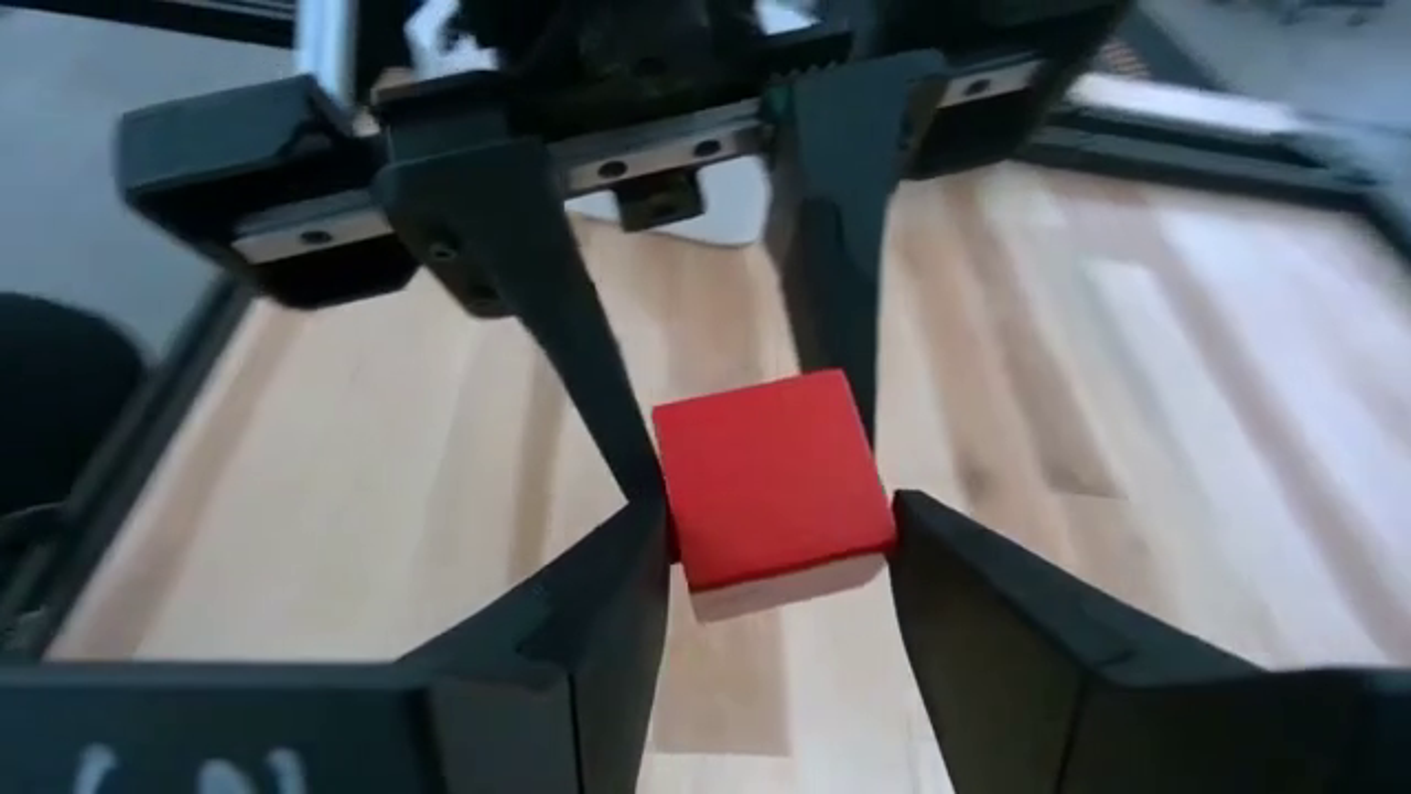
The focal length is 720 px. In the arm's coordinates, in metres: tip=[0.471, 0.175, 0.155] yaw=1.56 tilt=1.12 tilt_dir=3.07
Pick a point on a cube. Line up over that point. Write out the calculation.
Cube: at (770, 477)
Going straight down, the gripper lands at: (784, 523)
Error right in the image: about -0.003 m
Error up in the image: about 0.002 m
Image right, in the arm's axes = (cos(yaw), sin(yaw)) = (cos(1.56), sin(1.56)) = (0.011, 1.000)
Image up, in the arm's axes = (-sin(yaw), cos(yaw)) = (-1.000, 0.011)
Move = error right * image right + error up * image up = -0.003 * (0.011, 1.000) + 0.002 * (-1.000, 0.011) = (-0.002, -0.003) m
New position = tip + move = (0.471, 0.175) + (-0.002, -0.003) = (0.469, 0.172) m
Length of the move = sqrt((-0.002)^2 + (-0.003)^2) = 0.004 m
Lined up before the move (within 0.02 m)? 0.004 < 0.02, so yes
